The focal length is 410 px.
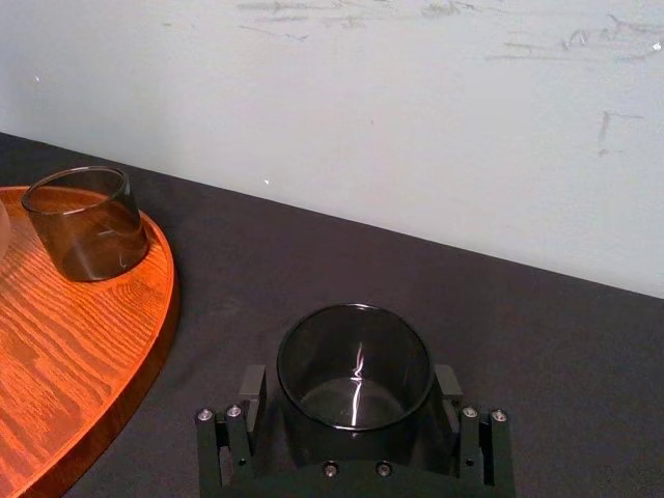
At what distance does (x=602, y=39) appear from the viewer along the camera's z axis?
23.1cm

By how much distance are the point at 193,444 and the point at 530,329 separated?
210 mm

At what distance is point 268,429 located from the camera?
200mm

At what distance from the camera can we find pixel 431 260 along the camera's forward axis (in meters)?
0.319

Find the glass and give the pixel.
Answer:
[354, 362]

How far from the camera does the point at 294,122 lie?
0.346m

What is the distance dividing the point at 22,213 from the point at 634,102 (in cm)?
47.6

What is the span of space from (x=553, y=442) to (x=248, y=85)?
1.085 feet

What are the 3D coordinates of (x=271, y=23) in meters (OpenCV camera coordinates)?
(-0.048, -0.175, 0.306)

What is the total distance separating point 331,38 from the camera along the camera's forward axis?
294 millimetres

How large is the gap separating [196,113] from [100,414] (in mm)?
285

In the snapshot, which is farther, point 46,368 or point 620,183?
point 620,183

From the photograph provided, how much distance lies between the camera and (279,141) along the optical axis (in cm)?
36.2

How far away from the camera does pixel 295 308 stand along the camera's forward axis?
0.906ft

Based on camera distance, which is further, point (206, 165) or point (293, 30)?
point (206, 165)

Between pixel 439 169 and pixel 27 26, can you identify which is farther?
pixel 27 26

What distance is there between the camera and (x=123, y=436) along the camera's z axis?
203 millimetres

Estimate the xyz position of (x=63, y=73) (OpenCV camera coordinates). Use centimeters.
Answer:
(-28.7, -19.4, 42.9)
